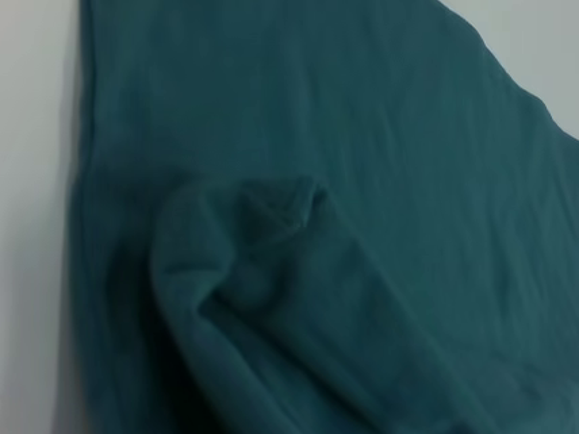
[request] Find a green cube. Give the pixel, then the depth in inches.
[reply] This image doesn't seem to have a green cube in it.
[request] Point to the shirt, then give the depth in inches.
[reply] (359,195), 15 inches
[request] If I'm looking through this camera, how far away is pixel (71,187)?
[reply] 10 inches
